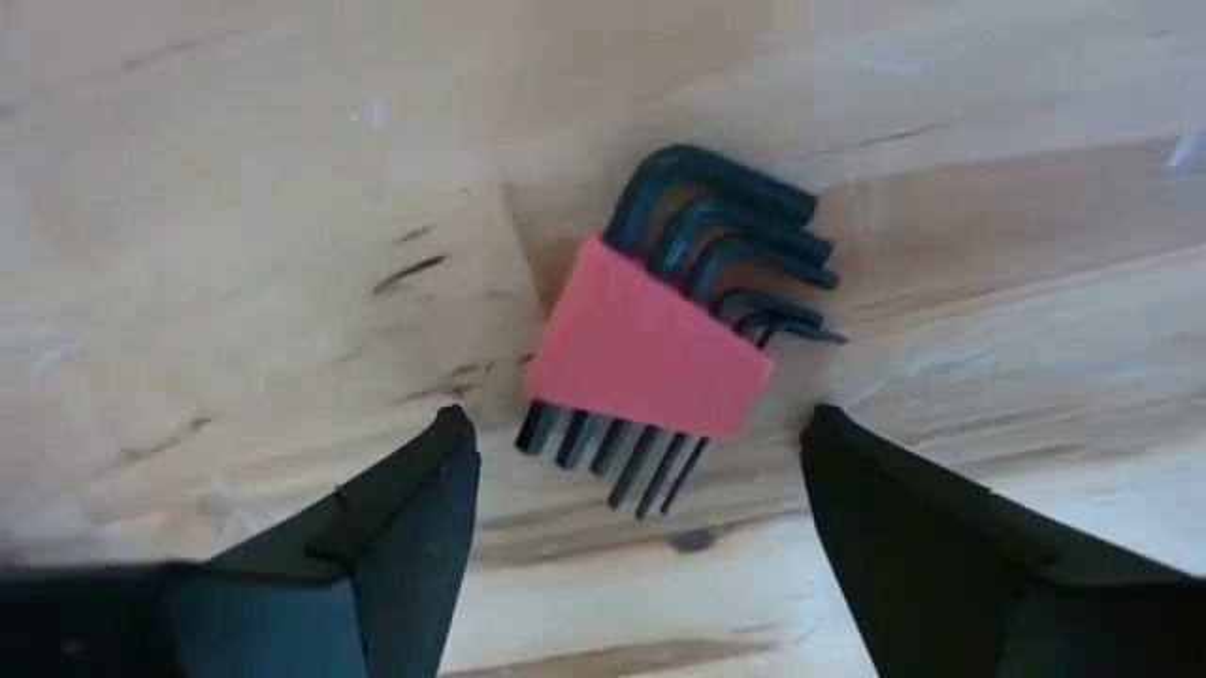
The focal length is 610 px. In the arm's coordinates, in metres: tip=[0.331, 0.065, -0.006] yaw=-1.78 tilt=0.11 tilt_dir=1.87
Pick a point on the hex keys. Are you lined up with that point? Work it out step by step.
Hex keys: at (664, 349)
Spot straight below the gripper: (661, 437)
Error right in the picture ≈ 0.000 m
Error up in the picture ≈ 0.019 m
Picture right, in the arm's axes = (cos(yaw), sin(yaw)) = (cos(-1.78), sin(-1.78)) = (-0.208, -0.978)
Picture up, in the arm's axes = (-sin(yaw), cos(yaw)) = (0.978, -0.208)
Move = error right × picture right + error up × picture up = 0.000 × (-0.208, -0.978) + 0.019 × (0.978, -0.208) = (0.019, -0.004) m
New position = tip + move = (0.331, 0.065) + (0.019, -0.004) = (0.350, 0.061) m
Distance to move = √(0.019² + (-0.004)²) = 0.019 m
Lined up (within 0.02 m)? 0.019 < 0.02, so yes
